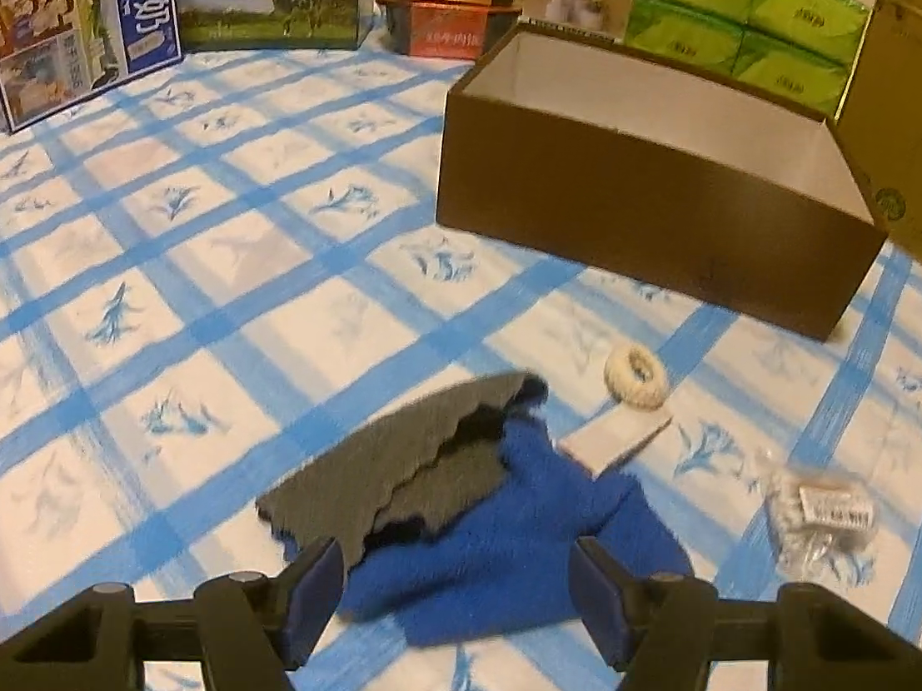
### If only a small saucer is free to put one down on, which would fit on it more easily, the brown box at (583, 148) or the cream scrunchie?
the cream scrunchie

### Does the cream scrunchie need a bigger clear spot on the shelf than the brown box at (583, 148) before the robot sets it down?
no

